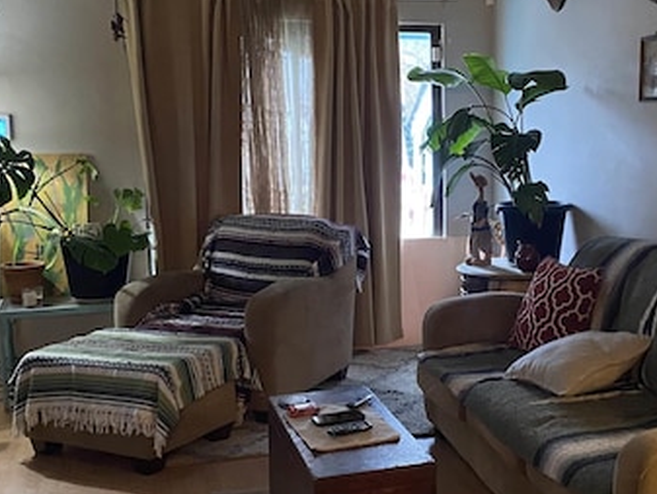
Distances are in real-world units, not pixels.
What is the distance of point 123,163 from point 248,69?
2.61 ft

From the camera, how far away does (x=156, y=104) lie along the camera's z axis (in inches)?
192

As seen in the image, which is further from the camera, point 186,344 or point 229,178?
point 229,178

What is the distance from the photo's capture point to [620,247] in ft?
11.5

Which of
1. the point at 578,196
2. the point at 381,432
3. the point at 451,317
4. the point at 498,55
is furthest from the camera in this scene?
the point at 498,55

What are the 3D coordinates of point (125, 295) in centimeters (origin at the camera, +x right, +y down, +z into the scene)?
(-89, 21, 429)

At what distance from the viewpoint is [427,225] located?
17.6 ft

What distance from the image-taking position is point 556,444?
2.56m

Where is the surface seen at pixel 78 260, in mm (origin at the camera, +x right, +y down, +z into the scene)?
(-1149, 60, 4522)

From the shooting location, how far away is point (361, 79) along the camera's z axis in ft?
16.3

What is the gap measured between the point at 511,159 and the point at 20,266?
2356mm

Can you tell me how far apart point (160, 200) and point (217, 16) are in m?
0.98

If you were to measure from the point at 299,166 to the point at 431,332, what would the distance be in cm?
167

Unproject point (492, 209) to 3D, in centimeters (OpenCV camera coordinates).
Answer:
(91, -21, 513)

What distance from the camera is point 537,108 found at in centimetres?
477

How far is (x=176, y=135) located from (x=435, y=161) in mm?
1431

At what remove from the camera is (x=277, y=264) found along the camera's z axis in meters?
4.39

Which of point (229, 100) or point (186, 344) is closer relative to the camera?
point (186, 344)

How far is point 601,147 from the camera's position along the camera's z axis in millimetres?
4057

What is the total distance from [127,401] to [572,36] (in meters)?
2.53

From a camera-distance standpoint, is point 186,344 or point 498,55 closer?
point 186,344

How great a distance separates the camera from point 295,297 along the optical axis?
4.01m

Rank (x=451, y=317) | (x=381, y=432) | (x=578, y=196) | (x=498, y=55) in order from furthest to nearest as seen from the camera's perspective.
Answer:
(x=498, y=55), (x=578, y=196), (x=451, y=317), (x=381, y=432)
